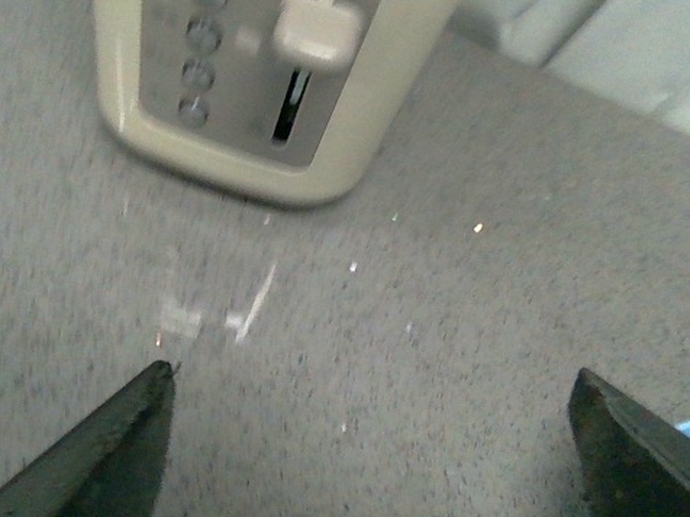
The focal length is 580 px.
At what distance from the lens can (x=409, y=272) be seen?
0.335m

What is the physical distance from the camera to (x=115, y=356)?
0.250m

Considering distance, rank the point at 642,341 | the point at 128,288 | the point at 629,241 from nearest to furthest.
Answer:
the point at 128,288, the point at 642,341, the point at 629,241

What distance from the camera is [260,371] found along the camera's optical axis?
271mm

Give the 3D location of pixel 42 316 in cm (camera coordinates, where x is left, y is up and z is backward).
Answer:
(13.4, -2.6, -24.8)

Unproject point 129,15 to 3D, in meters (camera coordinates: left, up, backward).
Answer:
(0.084, 0.095, -0.223)

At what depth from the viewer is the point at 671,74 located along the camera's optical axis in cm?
47.0

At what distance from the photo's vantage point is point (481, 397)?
0.308 meters

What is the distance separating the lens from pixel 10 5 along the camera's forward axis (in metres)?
0.337

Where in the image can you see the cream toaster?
(273,52)

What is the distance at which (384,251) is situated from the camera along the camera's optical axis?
0.337 metres

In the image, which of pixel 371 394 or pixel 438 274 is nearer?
pixel 371 394

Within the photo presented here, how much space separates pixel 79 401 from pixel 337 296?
0.136 metres

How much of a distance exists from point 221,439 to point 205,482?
0.77 inches

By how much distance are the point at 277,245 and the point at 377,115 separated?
0.090m

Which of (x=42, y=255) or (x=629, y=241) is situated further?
(x=629, y=241)

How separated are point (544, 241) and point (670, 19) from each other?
193 millimetres

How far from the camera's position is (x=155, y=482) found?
0.296ft
